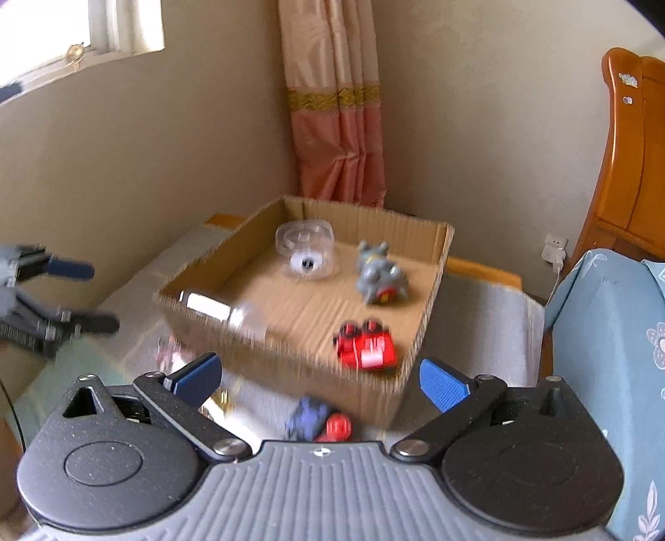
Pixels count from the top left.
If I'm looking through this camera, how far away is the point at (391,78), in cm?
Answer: approx. 82.1 centimeters
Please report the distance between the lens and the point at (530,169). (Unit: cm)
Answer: approx. 77.3 centimeters
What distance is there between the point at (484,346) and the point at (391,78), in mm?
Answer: approx. 899 millimeters
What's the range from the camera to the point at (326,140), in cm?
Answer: approx. 72.9 centimeters
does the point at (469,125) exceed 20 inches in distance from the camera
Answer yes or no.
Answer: yes
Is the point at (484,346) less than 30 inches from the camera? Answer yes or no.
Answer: yes
